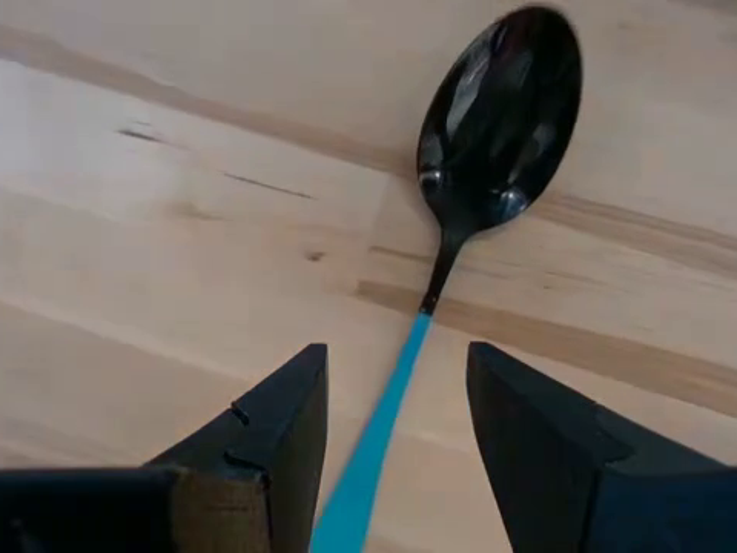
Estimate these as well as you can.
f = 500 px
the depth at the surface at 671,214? 160mm
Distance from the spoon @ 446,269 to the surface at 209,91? 98mm
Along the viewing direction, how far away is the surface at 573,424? 70mm
